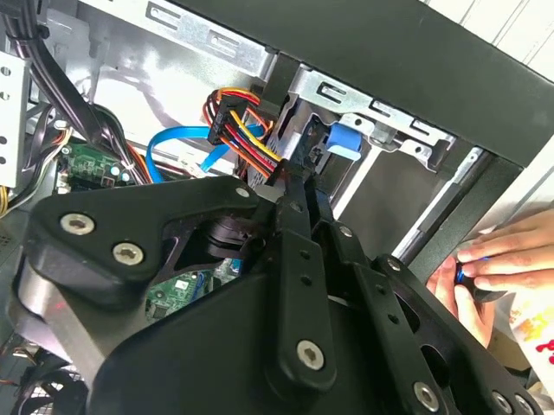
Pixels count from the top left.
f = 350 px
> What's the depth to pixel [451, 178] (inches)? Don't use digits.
Seven inches
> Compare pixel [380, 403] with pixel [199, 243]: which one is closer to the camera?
Pixel [380, 403]
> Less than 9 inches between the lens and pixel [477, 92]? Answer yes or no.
Yes
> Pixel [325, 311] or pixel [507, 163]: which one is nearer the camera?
Pixel [325, 311]
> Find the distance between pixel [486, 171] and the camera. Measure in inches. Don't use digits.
Six inches
